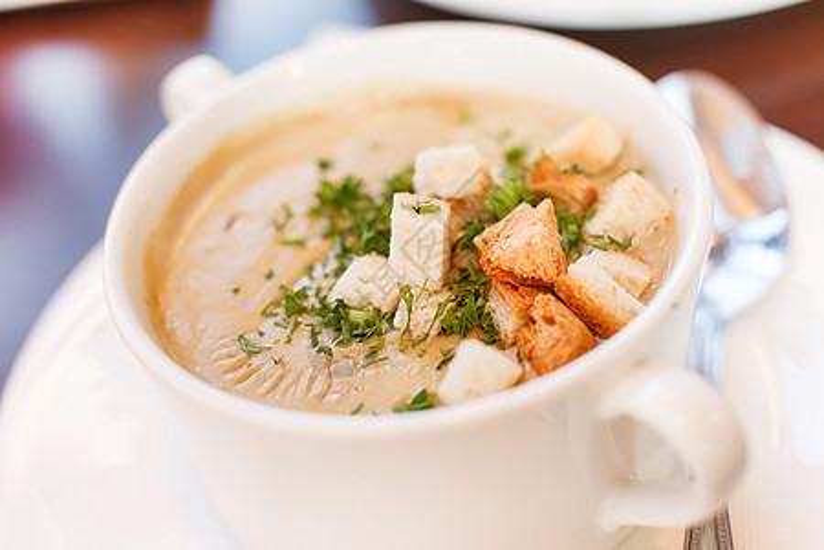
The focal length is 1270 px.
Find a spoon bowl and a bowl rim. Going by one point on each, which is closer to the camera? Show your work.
Spoon bowl: at (735, 191), depth ≈ 30.8 cm
Bowl rim: at (438, 413), depth ≈ 20.3 cm
Depths: 20.3 < 30.8
Answer: bowl rim
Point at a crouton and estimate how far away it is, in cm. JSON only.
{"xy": [603, 292], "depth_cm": 22.8}
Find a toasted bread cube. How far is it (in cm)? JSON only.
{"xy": [420, 239], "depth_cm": 24.5}
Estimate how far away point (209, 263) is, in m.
0.276
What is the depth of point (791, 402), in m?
0.254
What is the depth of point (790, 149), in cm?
30.3
